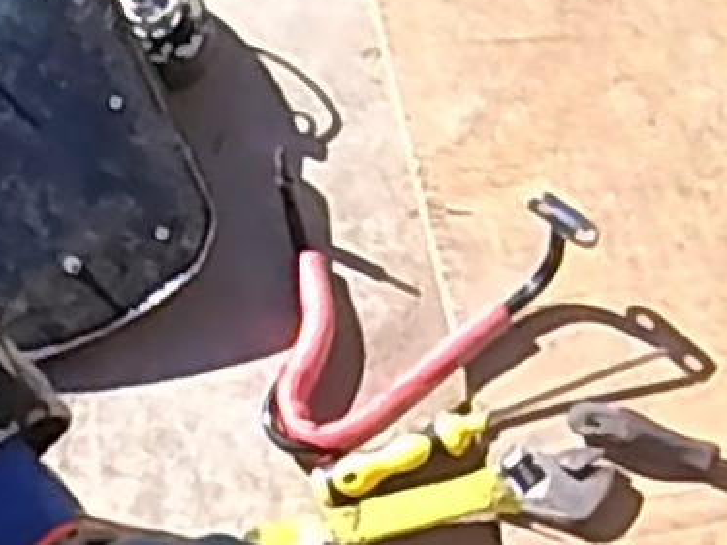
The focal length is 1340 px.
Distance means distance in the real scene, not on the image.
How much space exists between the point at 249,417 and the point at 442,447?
0.135 metres

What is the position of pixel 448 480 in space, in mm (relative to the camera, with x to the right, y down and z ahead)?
(55, 134, 855)

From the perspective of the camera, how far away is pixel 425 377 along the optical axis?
900 mm

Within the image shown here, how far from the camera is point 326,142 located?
1011 mm

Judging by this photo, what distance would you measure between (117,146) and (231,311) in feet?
0.452

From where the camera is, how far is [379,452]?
2.849 feet

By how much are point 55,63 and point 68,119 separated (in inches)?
1.51

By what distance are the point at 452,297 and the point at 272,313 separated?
12.7 centimetres

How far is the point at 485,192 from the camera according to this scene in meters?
0.969

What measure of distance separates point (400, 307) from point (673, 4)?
1.099 ft

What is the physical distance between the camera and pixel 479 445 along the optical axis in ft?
2.873

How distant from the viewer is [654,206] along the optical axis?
0.965m

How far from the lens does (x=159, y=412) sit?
0.907 m

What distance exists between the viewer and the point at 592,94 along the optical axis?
3.321ft

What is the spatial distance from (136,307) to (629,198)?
36.0 centimetres

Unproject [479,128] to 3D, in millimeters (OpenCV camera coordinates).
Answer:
(87, -107, 998)

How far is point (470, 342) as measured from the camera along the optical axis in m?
0.905

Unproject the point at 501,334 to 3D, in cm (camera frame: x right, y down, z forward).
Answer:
(9.4, 4.3, 90.8)
